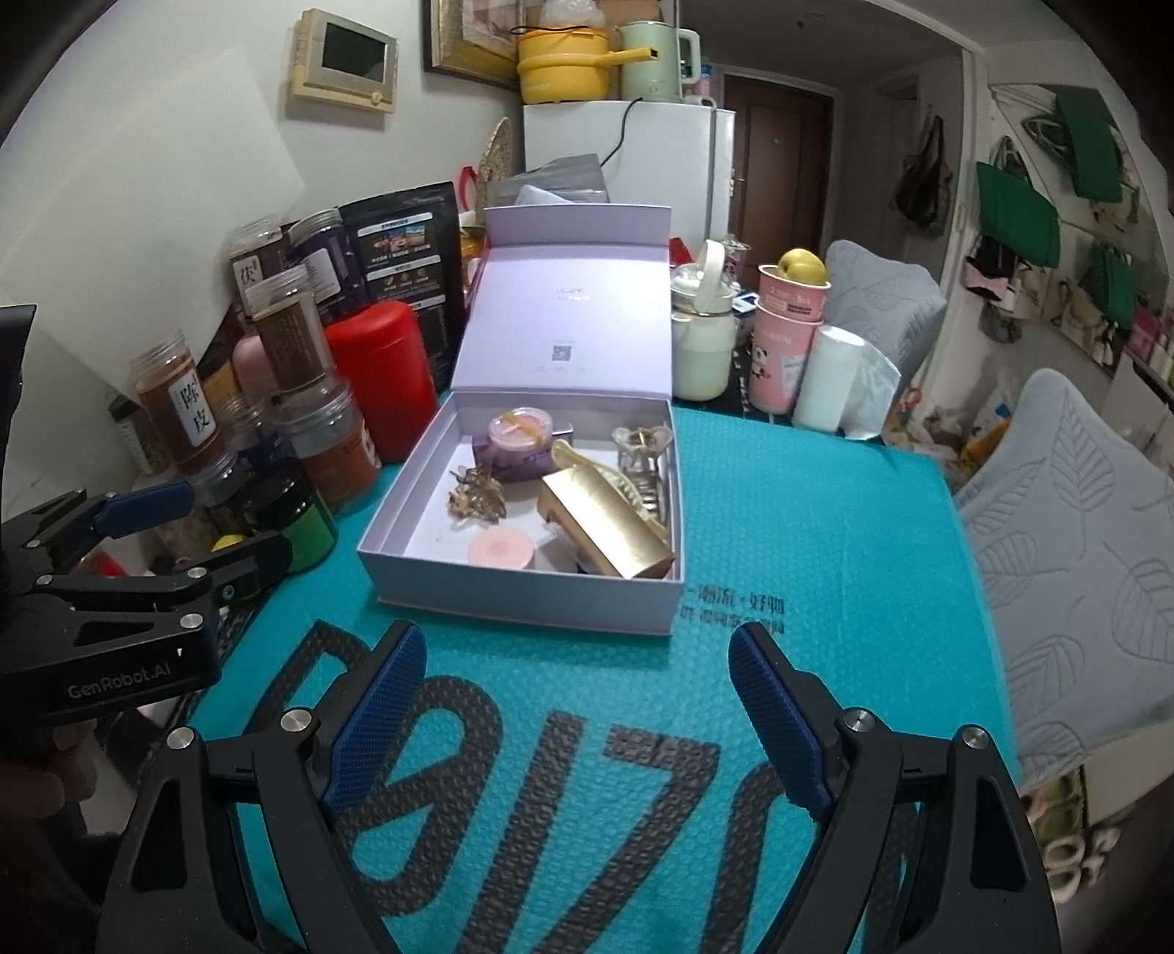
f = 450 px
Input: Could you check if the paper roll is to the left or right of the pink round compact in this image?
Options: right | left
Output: right
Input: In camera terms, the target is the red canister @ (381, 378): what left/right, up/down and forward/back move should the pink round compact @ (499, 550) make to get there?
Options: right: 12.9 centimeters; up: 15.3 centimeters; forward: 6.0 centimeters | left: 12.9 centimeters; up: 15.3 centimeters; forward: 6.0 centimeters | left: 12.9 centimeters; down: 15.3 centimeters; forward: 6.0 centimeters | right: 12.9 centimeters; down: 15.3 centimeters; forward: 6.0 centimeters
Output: left: 12.9 centimeters; up: 15.3 centimeters; forward: 6.0 centimeters
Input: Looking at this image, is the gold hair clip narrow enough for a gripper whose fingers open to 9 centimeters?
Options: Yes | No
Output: Yes
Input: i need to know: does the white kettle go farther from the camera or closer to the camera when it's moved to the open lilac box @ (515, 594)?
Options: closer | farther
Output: closer
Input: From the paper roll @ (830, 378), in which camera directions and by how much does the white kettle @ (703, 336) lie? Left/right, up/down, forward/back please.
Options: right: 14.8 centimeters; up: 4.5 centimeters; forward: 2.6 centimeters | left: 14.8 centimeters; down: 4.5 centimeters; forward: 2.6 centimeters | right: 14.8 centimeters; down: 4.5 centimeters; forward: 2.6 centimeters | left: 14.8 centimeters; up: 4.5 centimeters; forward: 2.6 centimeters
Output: left: 14.8 centimeters; up: 4.5 centimeters; forward: 2.6 centimeters
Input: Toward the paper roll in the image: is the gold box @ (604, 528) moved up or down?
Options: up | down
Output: up
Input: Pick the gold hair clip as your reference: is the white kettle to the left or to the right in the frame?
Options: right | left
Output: right
